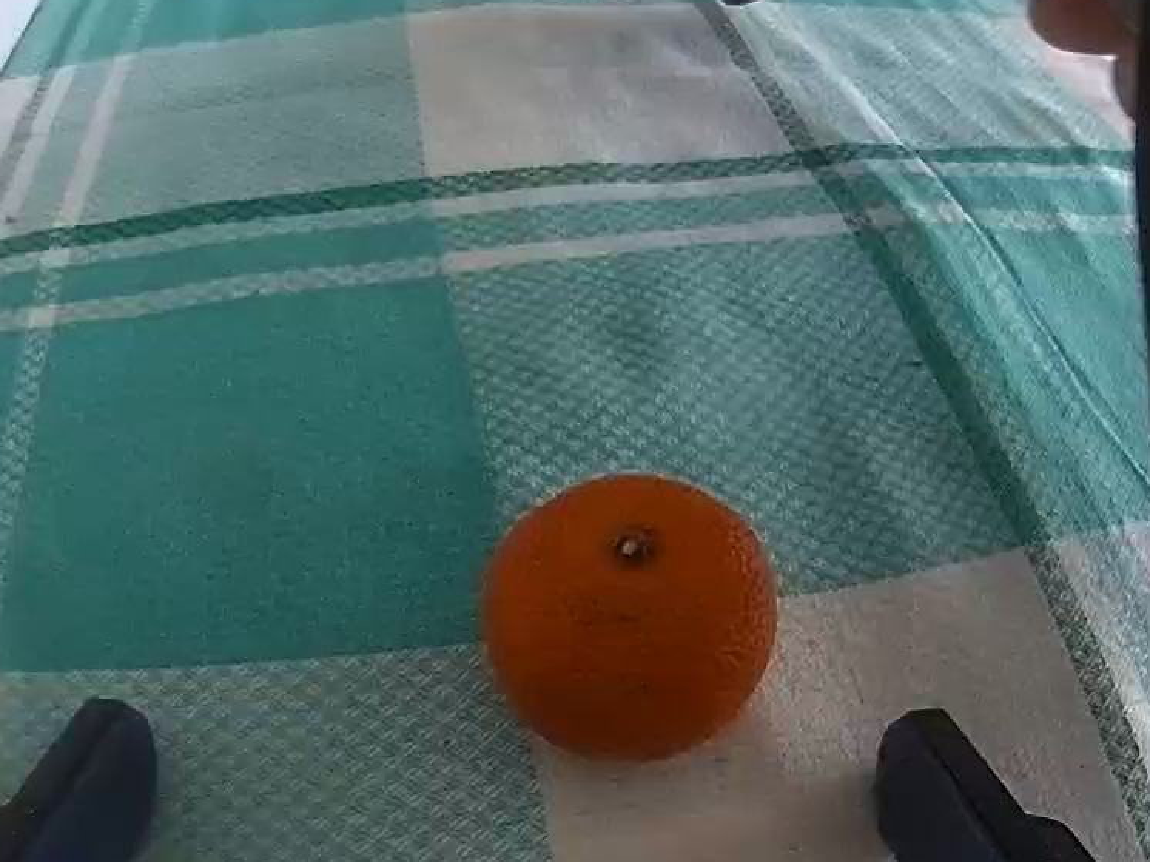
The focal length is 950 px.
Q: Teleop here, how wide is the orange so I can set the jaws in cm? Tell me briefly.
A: It measures about 3.4 centimetres.
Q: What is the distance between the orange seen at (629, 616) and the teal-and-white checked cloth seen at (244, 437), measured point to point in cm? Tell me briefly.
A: That's roughly 7.3 centimetres.
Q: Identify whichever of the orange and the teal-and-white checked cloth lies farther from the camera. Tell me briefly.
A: The teal-and-white checked cloth lies farther out.
